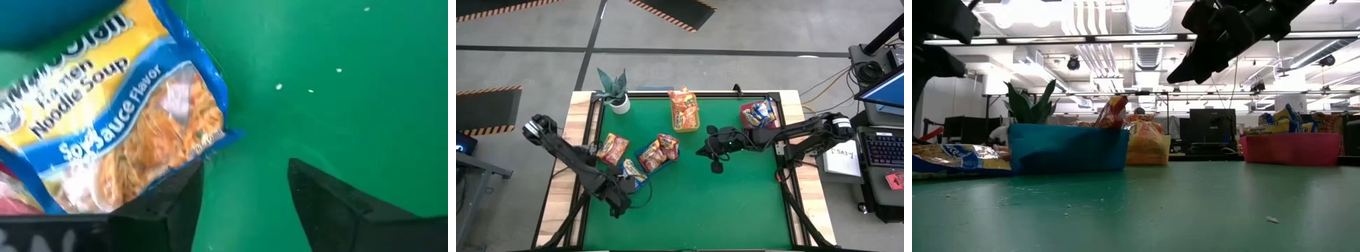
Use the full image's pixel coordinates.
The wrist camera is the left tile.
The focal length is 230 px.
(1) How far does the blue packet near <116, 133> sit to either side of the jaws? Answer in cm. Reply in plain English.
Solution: Something like 7.5 centimetres to the left.
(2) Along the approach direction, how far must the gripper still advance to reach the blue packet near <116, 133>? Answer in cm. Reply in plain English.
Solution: 2.7 centimetres ahead.
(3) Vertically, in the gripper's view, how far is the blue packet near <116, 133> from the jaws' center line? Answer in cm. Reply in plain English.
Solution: Jog 0.7 centimetres up.
